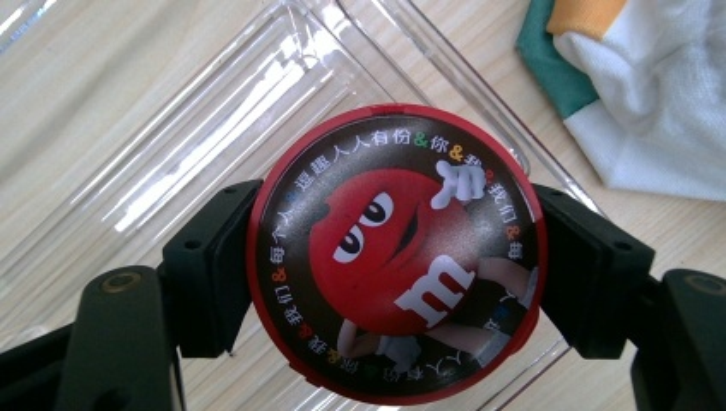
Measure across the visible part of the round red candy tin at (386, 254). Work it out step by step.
Physical span: about 6.4 cm
Edge pixels: (247, 254), (545, 254)
Span in the image = 545 - 247 = 298 px
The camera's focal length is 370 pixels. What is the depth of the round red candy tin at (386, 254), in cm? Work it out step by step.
Distance from the camera = focal length * physical span / span in the image = 370 * 6.4 / 298 = 7.9 cm
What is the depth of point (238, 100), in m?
0.171
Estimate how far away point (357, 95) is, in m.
0.168
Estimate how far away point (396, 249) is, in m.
0.079
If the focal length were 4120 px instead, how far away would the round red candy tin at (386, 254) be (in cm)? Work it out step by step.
Distance from the camera = focal length * physical span / span in the image = 4120 * 6.4 / 298 = 88.5 cm
